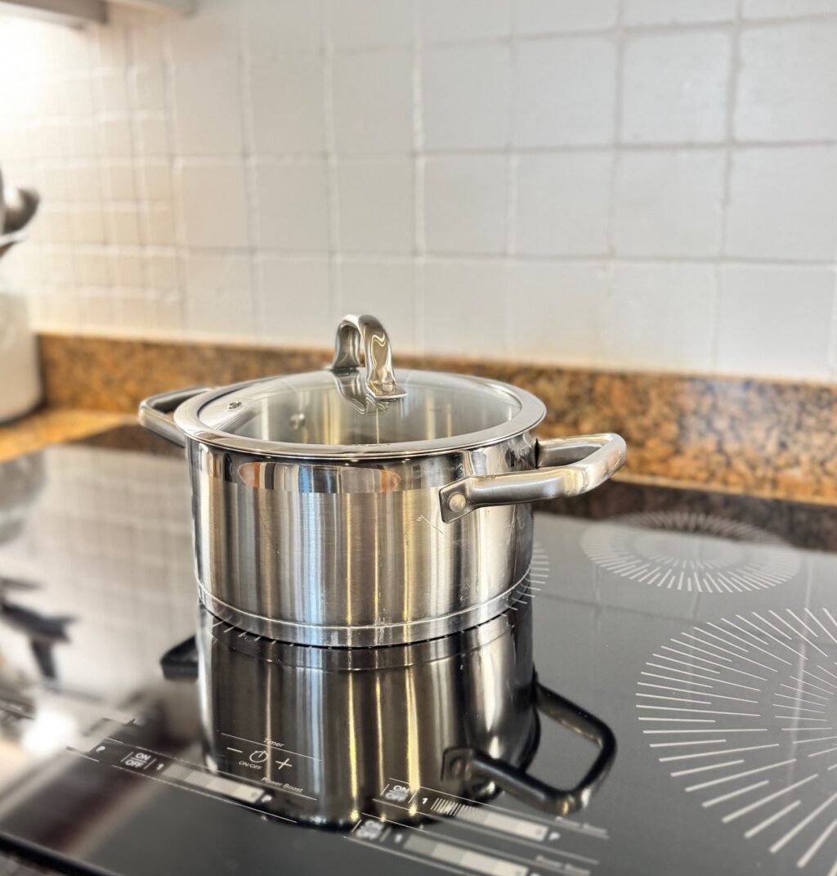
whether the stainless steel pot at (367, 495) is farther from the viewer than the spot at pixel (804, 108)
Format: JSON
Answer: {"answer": false}
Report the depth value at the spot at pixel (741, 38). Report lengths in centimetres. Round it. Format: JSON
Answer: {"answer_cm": 100}
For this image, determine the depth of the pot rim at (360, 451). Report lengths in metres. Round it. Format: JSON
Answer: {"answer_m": 0.74}
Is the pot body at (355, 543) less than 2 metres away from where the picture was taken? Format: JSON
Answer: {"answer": true}
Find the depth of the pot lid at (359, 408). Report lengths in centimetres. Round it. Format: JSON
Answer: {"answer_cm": 87}
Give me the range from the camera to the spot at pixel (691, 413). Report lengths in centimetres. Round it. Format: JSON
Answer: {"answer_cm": 109}
